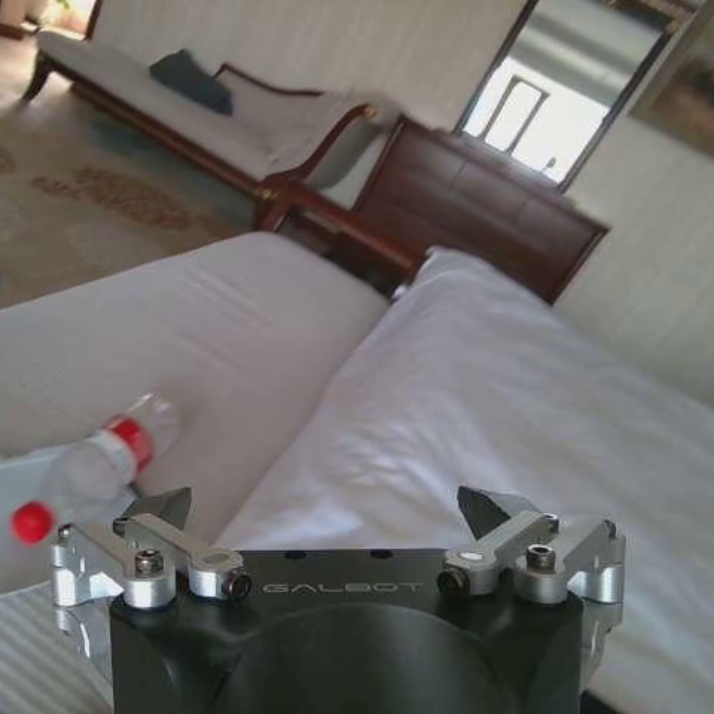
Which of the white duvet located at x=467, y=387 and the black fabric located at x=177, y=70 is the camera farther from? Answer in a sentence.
Comparing the white duvet located at x=467, y=387 with the black fabric located at x=177, y=70, the object at greater depth is the black fabric.
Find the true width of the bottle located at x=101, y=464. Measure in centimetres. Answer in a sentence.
The true width of the bottle located at x=101, y=464 is 6.4 centimetres.
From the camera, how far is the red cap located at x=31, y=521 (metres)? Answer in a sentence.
The depth of the red cap located at x=31, y=521 is 0.475 metres.
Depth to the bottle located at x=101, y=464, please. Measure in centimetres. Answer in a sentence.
The bottle located at x=101, y=464 is at a depth of 53.8 centimetres.
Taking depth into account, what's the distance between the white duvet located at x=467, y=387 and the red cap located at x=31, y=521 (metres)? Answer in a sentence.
In the real scene, the white duvet located at x=467, y=387 and the red cap located at x=31, y=521 are separated by 0.570 metres, point to point.
